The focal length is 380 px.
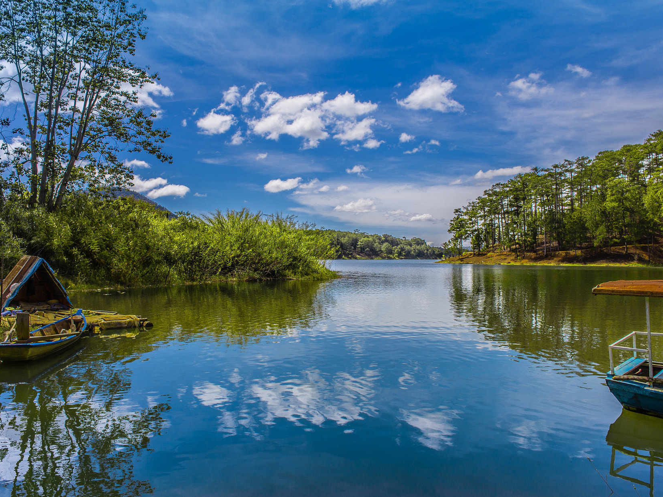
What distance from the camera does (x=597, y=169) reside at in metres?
72.4

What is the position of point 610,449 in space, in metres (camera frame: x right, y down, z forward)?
(4.45, 3.23, 6.22)

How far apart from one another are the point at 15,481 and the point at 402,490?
207 inches

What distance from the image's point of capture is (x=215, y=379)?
9206 millimetres

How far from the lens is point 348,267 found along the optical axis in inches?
3145

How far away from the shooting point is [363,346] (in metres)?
12.5

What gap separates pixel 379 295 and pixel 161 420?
2110 cm

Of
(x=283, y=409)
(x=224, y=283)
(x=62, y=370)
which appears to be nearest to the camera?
(x=283, y=409)

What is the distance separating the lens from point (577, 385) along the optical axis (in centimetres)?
887

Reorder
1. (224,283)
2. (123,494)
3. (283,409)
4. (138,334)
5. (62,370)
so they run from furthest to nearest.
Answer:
(224,283) → (138,334) → (62,370) → (283,409) → (123,494)

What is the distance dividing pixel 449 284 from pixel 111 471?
1325 inches

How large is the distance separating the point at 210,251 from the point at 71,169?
13118 mm

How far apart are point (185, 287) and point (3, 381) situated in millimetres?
23905

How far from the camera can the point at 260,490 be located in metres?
4.95

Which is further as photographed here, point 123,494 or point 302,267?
point 302,267

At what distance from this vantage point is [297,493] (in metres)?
4.90

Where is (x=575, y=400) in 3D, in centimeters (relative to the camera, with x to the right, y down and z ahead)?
(506, 317, 806)

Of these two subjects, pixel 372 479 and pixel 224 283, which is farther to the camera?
pixel 224 283

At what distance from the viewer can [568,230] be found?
70.0 meters

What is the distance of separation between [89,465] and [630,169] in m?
92.4

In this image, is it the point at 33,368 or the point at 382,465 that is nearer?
the point at 382,465

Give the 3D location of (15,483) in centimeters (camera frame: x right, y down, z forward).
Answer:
(-429, 319, 494)

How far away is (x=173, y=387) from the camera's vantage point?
864cm
